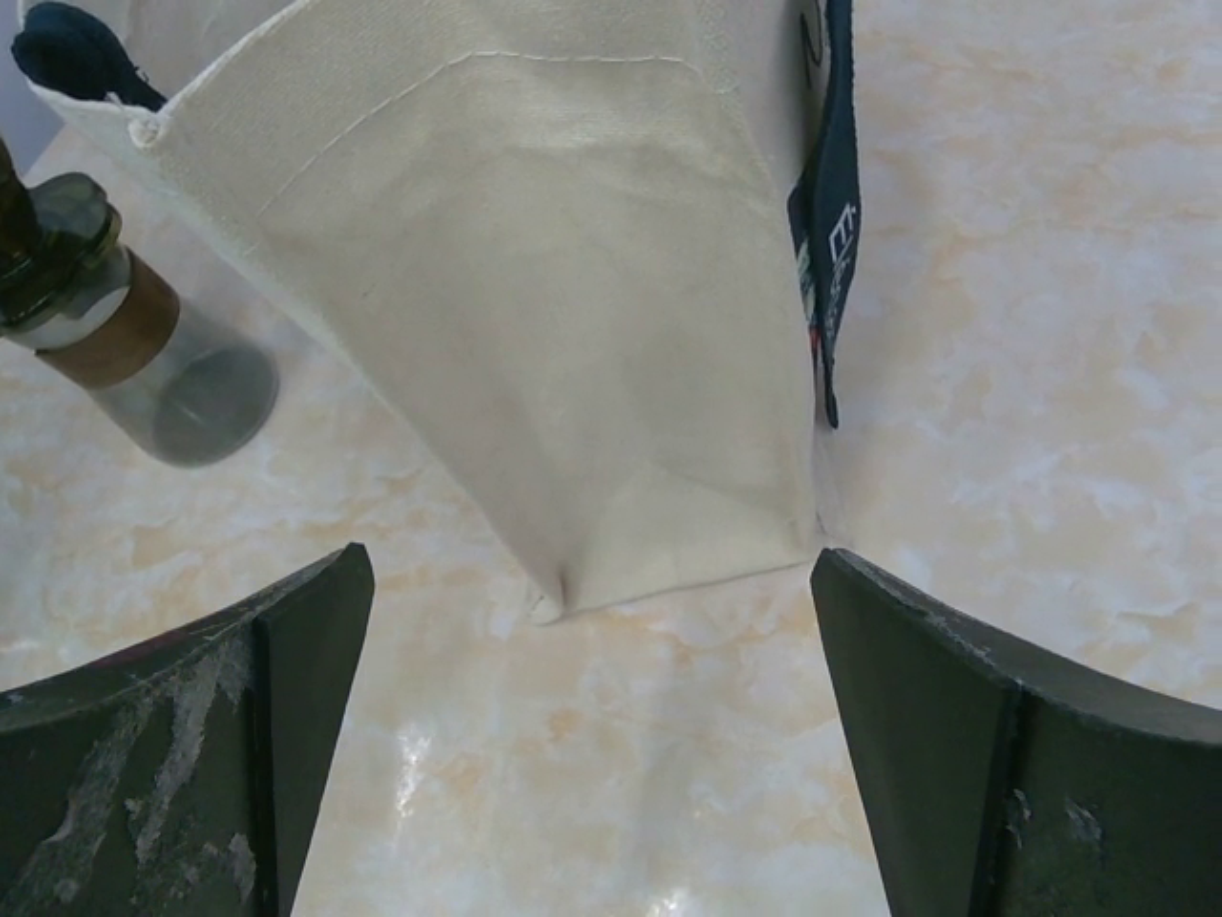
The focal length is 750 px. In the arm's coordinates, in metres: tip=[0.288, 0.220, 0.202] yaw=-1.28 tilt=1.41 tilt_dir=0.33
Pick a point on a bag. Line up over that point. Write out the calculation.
Bag: at (516, 205)
Spot straight below the gripper: (703, 740)
Gap right in the image ≈ -0.020 m
Gap up in the image ≈ 0.103 m
Image right, in the arm's axes = (cos(yaw), sin(yaw)) = (cos(-1.28), sin(-1.28)) = (0.287, -0.958)
Image up, in the arm's axes = (-sin(yaw), cos(yaw)) = (0.958, 0.287)
Move = gap right × image right + gap up × image up = -0.020 × (0.287, -0.958) + 0.103 × (0.958, 0.287) = (0.093, 0.049) m
Goal = tip + move = (0.288, 0.220) + (0.093, 0.049) = (0.381, 0.269) m
Distance to move = √(0.093² + 0.049²) = 0.105 m
Lined up to begin with (within 0.02 m)? 0.105 ≥ 0.02, so no
